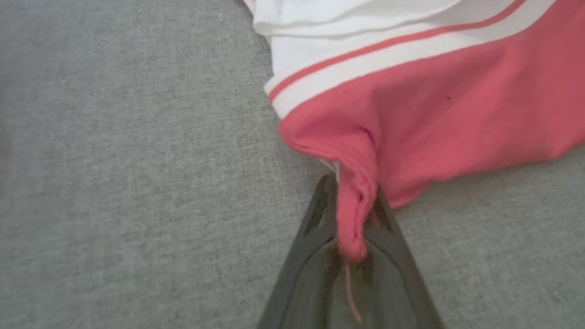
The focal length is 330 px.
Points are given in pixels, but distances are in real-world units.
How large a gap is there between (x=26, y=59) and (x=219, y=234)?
0.356ft

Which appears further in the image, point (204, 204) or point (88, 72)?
point (88, 72)

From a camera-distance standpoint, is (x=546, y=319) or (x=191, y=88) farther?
(x=191, y=88)

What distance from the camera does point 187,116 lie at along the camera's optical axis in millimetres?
119

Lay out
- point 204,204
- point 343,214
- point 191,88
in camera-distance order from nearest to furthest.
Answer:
point 343,214
point 204,204
point 191,88

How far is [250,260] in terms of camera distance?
94mm

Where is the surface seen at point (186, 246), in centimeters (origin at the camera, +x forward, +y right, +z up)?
(9.7, -2.8, -2.2)

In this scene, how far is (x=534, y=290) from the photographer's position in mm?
85

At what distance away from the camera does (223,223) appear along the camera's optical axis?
0.099 m

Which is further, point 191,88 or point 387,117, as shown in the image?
point 191,88

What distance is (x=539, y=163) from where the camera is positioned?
10.2cm

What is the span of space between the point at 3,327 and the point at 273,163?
0.257ft

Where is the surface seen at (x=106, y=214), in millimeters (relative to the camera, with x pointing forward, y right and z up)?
(103, -52, -14)

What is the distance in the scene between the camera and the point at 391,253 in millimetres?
71

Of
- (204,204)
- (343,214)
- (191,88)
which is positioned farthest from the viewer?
(191,88)

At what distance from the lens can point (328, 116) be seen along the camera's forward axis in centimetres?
9.2

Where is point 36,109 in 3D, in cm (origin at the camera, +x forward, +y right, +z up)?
(12.5, -8.6, 1.9)

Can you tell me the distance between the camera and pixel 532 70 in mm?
109

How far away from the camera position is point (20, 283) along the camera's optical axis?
0.096 m

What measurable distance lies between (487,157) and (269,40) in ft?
0.285

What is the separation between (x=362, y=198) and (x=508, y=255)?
1.95 inches

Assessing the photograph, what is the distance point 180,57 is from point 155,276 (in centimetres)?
8.1

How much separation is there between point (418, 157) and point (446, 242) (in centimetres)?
2.7
